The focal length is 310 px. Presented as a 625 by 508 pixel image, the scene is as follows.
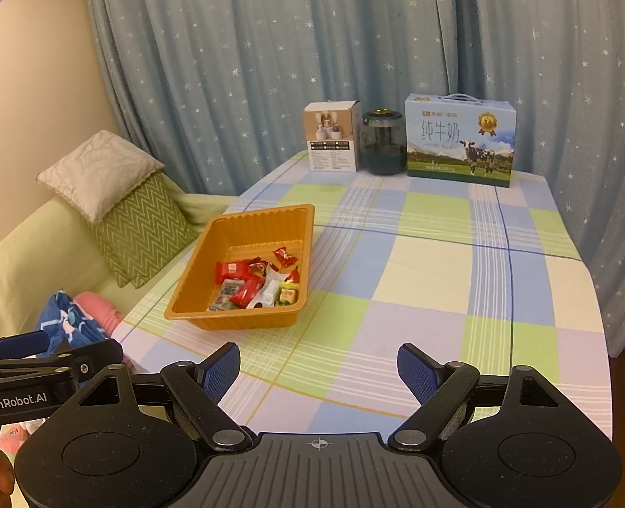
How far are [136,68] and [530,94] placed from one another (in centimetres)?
156.7

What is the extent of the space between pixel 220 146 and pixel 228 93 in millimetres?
288

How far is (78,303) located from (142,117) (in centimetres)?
93.7

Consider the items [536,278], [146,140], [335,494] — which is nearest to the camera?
[335,494]

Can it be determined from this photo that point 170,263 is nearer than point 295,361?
No

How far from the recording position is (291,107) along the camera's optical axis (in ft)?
3.34

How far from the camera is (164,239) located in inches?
47.90

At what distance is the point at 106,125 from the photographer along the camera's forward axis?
127.9cm

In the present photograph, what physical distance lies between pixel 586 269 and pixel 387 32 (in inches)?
33.54

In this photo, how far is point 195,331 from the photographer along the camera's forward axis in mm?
466

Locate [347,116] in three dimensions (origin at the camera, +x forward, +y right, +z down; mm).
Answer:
(741, 88, -355)

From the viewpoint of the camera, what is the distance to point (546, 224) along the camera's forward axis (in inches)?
20.78

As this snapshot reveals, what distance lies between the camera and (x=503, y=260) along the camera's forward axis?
1.559 ft

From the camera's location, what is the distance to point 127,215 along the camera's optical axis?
3.591 feet

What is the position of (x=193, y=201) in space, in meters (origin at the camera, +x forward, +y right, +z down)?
(1.330, -0.541, -0.245)

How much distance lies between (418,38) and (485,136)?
32.8 centimetres

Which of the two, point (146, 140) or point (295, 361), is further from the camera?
point (146, 140)

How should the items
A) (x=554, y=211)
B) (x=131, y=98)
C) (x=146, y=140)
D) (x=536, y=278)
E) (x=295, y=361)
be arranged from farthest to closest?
(x=146, y=140), (x=131, y=98), (x=554, y=211), (x=536, y=278), (x=295, y=361)

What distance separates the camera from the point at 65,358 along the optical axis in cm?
11.4

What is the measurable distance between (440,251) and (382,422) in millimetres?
325

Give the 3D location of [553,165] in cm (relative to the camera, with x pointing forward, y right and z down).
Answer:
(71.7, 74.1, -28.9)

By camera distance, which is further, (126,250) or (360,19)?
(126,250)

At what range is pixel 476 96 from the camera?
0.76m
